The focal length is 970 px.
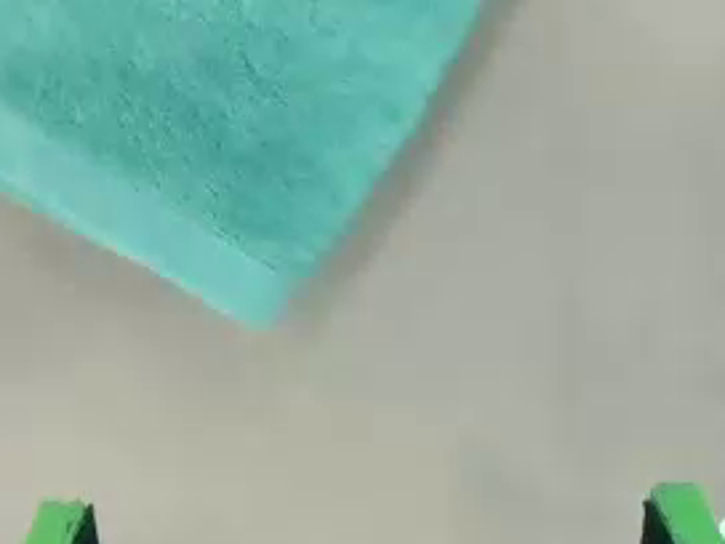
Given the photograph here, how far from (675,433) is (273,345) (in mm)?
153

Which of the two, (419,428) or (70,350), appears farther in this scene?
(419,428)

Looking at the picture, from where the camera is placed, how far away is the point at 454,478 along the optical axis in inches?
13.08

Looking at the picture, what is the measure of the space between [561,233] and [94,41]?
0.162m

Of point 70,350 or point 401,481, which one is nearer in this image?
point 70,350

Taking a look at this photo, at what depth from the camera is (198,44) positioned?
0.931 ft

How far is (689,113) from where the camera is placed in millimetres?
316

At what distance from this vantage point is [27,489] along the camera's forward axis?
30.8cm

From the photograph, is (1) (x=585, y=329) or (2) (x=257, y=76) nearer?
(2) (x=257, y=76)

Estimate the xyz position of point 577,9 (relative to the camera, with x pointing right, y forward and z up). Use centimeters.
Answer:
(7.0, 30.1, 8.5)

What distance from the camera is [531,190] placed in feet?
1.026

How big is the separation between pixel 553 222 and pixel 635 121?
0.045 metres

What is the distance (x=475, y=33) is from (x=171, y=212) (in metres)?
0.110

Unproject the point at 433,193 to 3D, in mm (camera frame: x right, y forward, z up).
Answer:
(23, 308, 25)

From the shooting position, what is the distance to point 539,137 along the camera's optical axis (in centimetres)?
30.9

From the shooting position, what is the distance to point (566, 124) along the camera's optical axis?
0.310 m

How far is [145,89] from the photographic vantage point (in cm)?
28.4

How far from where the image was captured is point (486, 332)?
0.322m

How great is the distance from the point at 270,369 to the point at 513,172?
101 millimetres

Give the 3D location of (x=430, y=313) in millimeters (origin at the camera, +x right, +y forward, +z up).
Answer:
(22, 317, -14)
